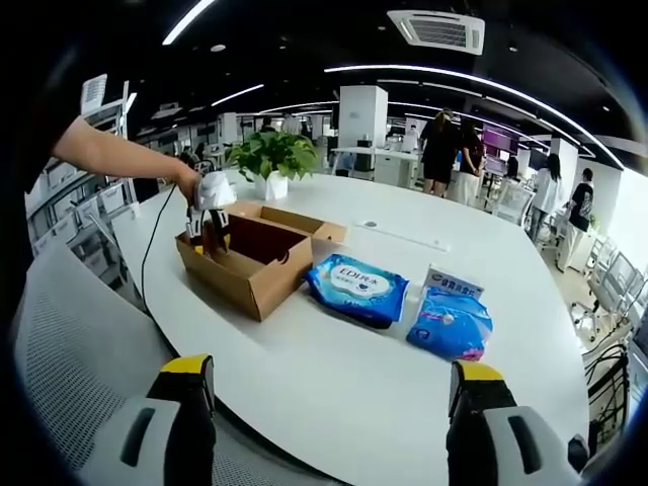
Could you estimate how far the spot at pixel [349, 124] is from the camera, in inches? 190.4
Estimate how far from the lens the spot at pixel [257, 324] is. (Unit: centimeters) 32.9
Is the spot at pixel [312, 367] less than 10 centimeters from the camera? No
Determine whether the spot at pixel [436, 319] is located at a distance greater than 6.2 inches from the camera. Yes
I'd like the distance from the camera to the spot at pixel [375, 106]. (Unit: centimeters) 437.8
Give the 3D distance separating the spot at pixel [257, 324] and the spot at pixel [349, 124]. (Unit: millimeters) 5885
